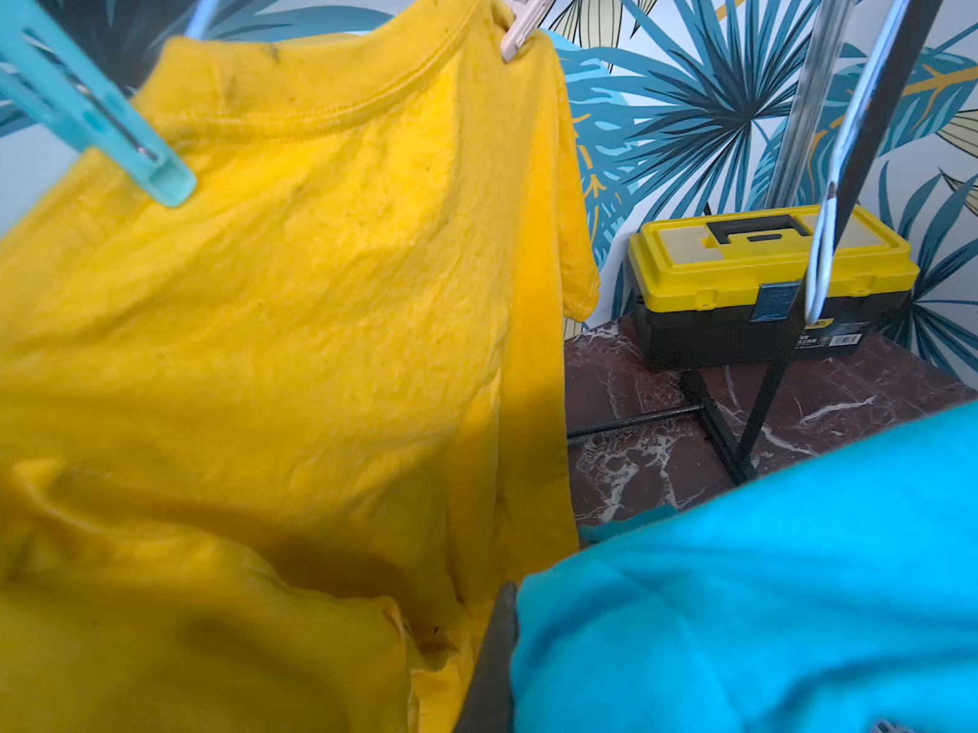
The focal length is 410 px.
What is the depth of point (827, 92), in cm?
68.4
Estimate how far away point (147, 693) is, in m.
0.122
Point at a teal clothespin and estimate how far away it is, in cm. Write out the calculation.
Location: (79, 95)
Edge pixels: (39, 121), (90, 60)
Span in the image = √((90 − 39)² + (121 − 60)²) = 80 px
Physical span ≈ 1.8 cm
Depth = focal length × physical span / span in the image = 410 × 1.8 / 80 = 9.2 cm
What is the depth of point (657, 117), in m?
0.624
